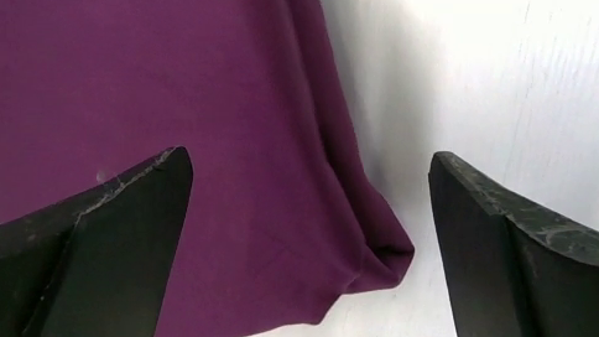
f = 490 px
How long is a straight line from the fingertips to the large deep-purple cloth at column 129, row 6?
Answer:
approx. 10.0 cm
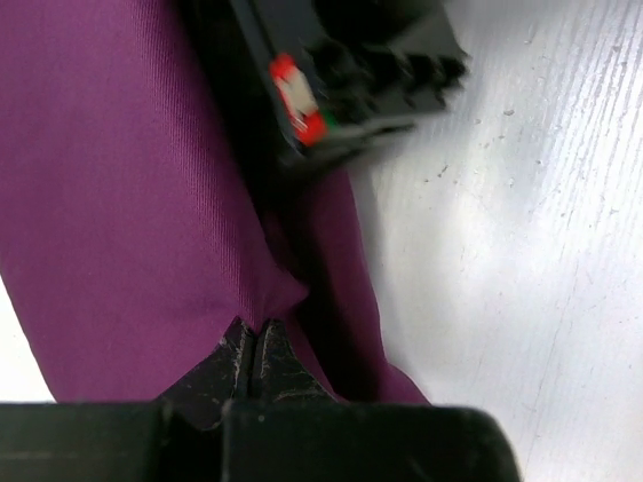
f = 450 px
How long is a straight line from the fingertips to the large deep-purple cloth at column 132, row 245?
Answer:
approx. 6.4 cm
